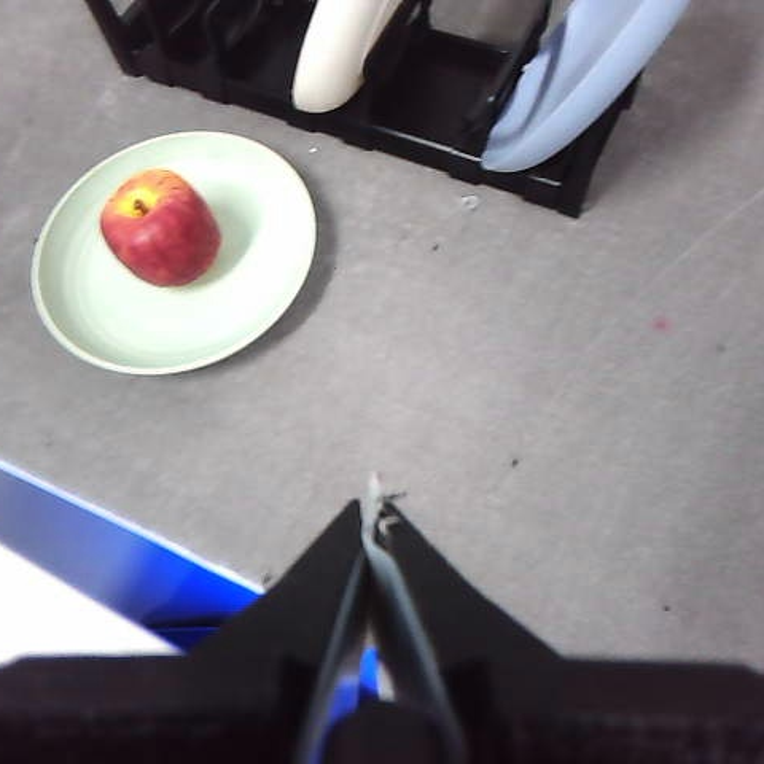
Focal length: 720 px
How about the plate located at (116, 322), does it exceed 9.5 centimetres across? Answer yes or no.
Yes
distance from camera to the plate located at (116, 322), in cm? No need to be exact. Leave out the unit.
50
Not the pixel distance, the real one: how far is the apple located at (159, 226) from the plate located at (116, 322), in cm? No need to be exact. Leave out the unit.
8
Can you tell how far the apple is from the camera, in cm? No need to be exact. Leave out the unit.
45
